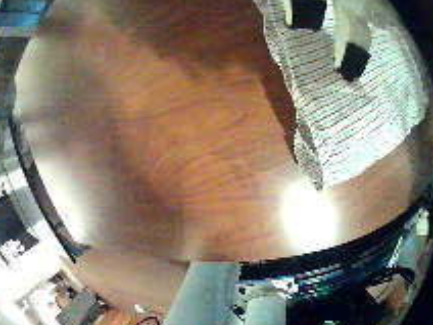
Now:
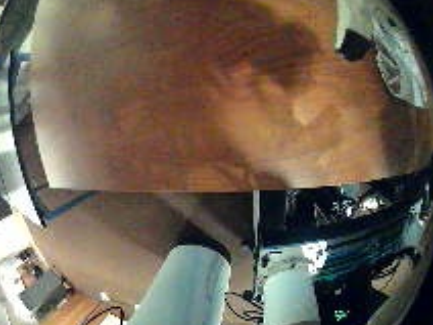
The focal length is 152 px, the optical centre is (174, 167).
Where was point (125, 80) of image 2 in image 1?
[106, 192]
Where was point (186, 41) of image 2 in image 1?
[136, 170]
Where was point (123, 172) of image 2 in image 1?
[124, 245]
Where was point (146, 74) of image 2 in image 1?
[118, 190]
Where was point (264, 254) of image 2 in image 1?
[239, 286]
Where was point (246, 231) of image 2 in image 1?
hidden
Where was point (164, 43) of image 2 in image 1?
[122, 170]
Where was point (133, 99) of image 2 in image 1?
[116, 205]
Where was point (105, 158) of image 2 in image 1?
[110, 235]
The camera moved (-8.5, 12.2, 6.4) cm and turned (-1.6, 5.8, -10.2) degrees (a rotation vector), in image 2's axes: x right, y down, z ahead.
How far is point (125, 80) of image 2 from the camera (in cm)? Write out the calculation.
In image 1: (106, 192)
Lens distortion: too large to triangulate
Depth by eye ≈ 17.3 cm
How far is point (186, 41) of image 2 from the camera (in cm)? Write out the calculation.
In image 1: (136, 170)
Lens distortion: too large to triangulate
Depth by eye ≈ 13.5 cm
